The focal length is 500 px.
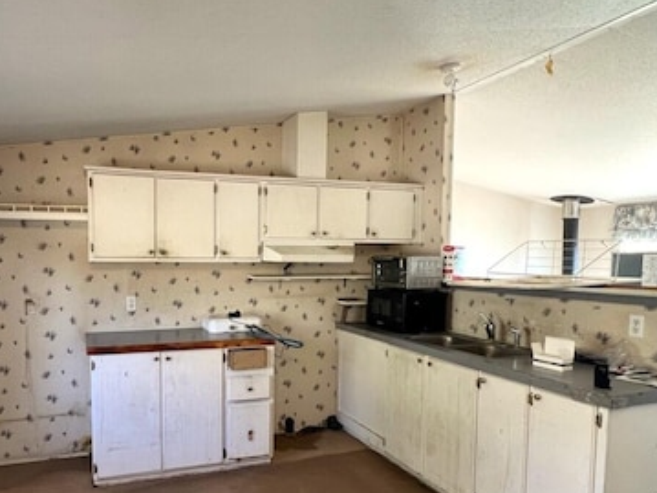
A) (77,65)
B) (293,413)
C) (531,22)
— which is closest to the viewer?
(77,65)

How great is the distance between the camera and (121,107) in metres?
2.84

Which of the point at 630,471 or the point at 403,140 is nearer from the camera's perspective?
the point at 630,471

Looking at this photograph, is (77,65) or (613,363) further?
(613,363)

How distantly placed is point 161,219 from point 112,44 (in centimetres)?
150

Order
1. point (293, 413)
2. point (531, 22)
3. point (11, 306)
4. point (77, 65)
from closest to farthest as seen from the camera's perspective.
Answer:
1. point (77, 65)
2. point (531, 22)
3. point (11, 306)
4. point (293, 413)

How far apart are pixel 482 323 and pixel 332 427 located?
1.55 metres

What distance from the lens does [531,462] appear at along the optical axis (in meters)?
2.45

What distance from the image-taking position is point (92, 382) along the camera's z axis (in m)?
2.85

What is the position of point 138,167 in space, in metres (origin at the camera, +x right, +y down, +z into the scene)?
(-1.42, -0.57, 3.54)

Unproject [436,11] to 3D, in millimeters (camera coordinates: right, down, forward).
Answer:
(421, -962, 2284)

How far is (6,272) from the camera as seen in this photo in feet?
10.3

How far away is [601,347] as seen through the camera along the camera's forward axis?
9.18 ft

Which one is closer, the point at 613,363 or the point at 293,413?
the point at 613,363

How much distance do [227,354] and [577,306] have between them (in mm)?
2082

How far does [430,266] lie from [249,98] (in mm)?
1733

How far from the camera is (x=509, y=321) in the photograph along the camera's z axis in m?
3.34

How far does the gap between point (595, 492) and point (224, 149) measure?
3.10 metres

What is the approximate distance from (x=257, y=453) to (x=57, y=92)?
258 cm

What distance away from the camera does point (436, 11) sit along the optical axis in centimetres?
228

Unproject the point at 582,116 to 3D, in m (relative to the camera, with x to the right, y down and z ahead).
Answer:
(1.82, -0.92, 4.13)

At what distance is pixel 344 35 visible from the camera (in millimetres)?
2364

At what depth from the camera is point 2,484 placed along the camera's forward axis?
2.79 meters
